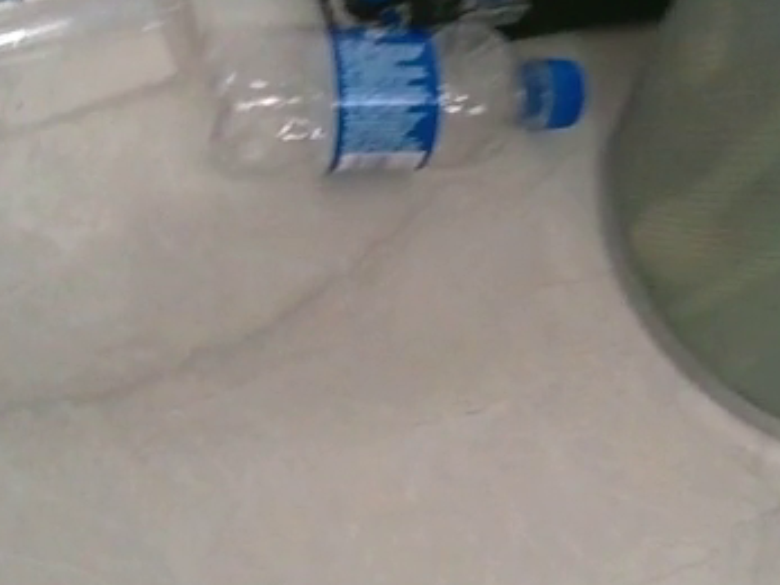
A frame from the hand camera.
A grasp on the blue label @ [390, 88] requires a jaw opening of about 0.04 meters.
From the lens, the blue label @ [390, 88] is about 0.33 meters away.
